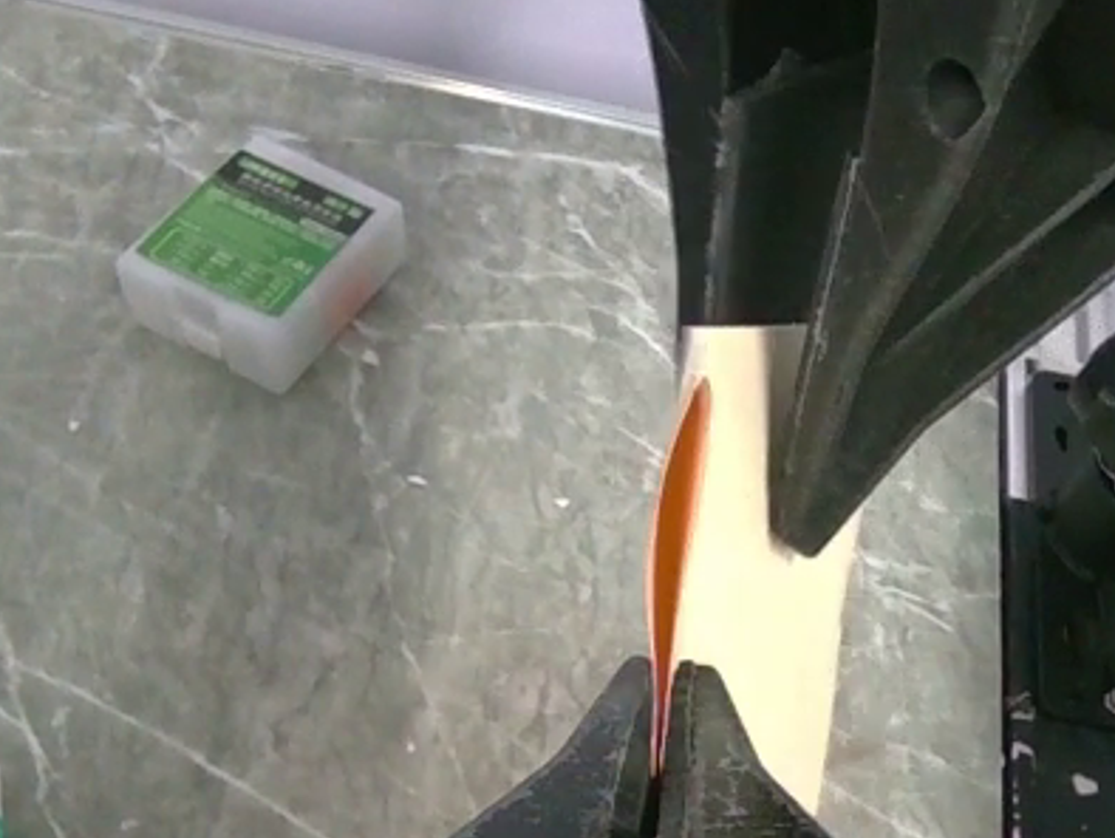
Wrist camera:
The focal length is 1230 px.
The green label less wide than 0.04 m?
nope
What's farther from the viewpoint: the sheet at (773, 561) or the green label? Reply in plain English.
As for the sheet and the green label, the farther away is the green label.
